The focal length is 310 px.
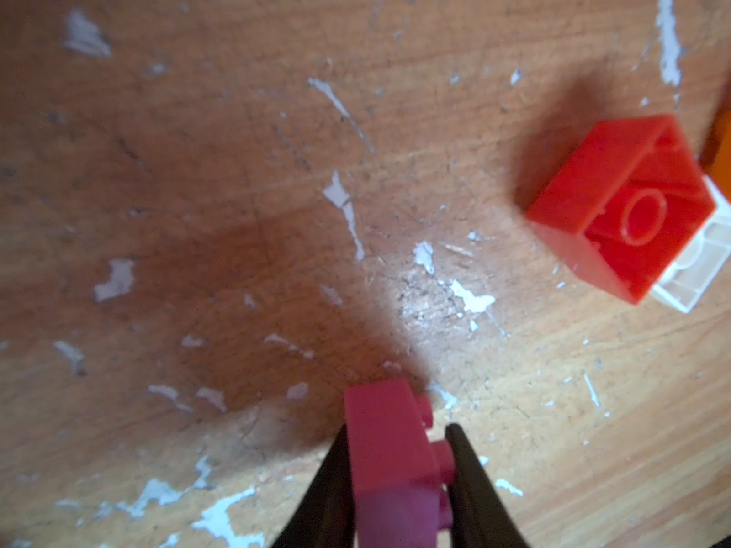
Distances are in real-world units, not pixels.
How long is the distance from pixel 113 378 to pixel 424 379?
8.1cm

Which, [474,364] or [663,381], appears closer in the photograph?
[474,364]

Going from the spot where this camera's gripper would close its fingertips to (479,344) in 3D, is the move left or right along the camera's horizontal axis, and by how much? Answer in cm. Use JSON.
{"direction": "right", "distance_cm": 2.6}

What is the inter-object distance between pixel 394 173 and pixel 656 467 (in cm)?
19.7

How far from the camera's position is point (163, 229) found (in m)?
0.072

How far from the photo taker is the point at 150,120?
6.5 cm

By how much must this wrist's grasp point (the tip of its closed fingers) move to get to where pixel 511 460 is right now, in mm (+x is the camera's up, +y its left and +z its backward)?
(-22, -48, -23)

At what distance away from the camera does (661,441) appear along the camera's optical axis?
13.8 centimetres

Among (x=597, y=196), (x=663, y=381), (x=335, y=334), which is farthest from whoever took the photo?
(x=663, y=381)

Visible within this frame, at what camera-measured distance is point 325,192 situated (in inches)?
2.93

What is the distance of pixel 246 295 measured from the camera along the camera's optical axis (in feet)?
0.261

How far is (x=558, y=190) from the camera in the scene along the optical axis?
76mm

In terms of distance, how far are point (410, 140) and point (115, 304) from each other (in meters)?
0.076

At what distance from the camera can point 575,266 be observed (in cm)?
8.5

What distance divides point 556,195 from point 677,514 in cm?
22.4

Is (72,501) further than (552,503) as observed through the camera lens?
No

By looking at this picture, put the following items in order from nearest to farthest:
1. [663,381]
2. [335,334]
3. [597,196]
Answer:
1. [597,196]
2. [335,334]
3. [663,381]

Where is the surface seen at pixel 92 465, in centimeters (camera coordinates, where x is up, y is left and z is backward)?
(-4.5, 6.8, -8.7)

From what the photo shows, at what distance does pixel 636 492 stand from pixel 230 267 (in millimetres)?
217

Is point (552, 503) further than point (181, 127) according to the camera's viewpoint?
Yes

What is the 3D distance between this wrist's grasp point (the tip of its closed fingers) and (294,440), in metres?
0.032

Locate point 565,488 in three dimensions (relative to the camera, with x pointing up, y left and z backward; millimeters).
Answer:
(-92, -92, -134)

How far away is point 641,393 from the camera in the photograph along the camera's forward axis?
12.3cm

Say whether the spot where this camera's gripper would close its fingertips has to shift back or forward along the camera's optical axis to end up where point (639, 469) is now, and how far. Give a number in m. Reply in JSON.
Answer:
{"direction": "forward", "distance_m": 0.046}

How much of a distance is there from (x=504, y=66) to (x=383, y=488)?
95mm

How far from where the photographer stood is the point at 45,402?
0.262ft

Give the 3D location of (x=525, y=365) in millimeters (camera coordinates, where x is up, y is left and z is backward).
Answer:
(-30, -57, -105)
